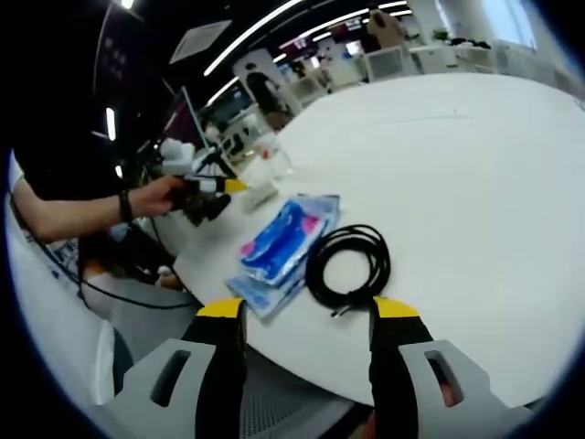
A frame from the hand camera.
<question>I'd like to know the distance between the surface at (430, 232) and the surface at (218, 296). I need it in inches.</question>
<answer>It's about 13.6 inches.</answer>
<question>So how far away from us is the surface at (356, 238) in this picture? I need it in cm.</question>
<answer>It's about 24.6 centimetres away.</answer>
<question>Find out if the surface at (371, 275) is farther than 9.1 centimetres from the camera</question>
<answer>Yes</answer>
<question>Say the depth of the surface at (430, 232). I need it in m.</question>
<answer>Roughly 0.201 metres from the viewpoint.</answer>
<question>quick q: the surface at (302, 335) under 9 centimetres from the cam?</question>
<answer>No</answer>
